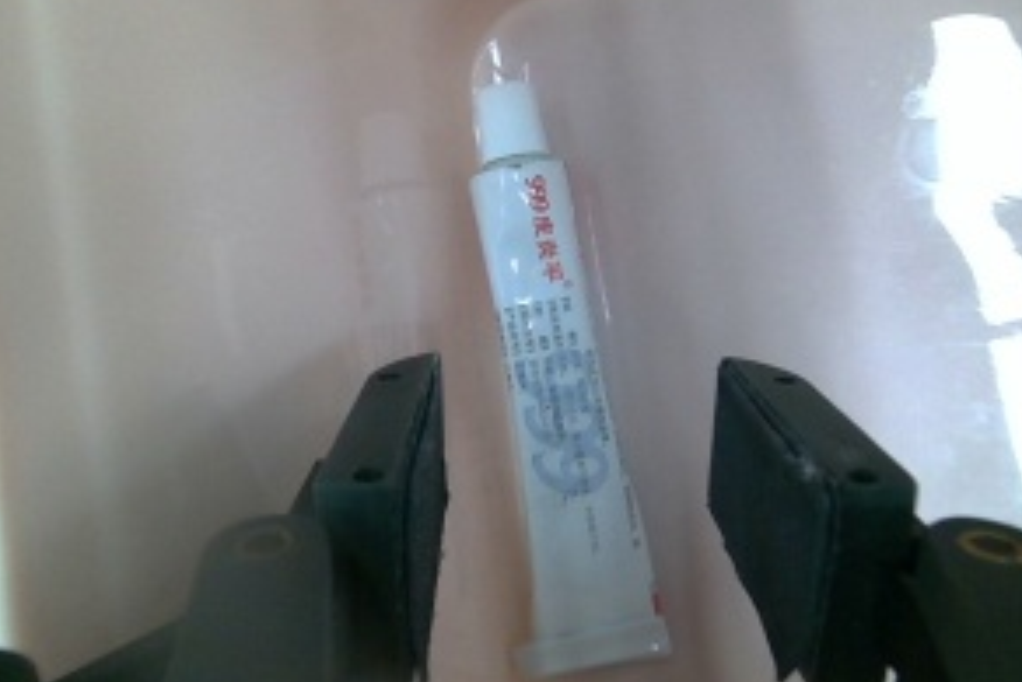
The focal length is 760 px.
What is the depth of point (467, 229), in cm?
17.4
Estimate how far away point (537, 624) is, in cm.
16.9
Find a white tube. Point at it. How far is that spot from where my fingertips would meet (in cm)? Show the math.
Where the fingertips would meet: at (573, 418), depth ≈ 11.2 cm
White tube: at (568, 442), depth ≈ 16.4 cm
Ahead = object depth − fingertip depth = 16.4 − 11.2 = 5.2 cm
Right of the fingertips ≈ 0.3 cm
Down from the fingertips ≈ 0.8 cm
Straight-line distance = √(ahead² + right² + down²) = √(5.2² + 0.3² + 0.8²) = 5.3 cm
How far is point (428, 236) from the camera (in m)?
0.17
